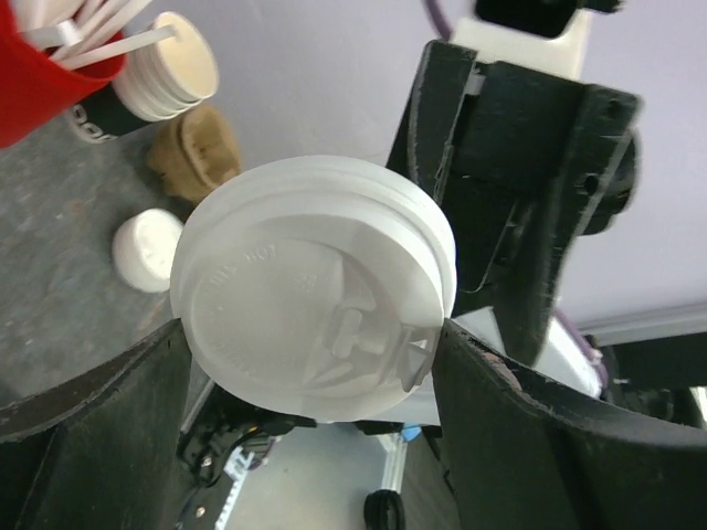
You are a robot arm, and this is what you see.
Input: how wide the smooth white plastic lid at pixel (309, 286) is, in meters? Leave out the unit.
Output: 0.076
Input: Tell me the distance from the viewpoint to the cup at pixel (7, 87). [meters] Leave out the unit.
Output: 0.371
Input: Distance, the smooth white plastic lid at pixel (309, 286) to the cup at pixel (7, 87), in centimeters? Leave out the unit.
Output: 36.9
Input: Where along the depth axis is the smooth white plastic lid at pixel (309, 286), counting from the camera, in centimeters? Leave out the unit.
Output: 13.1
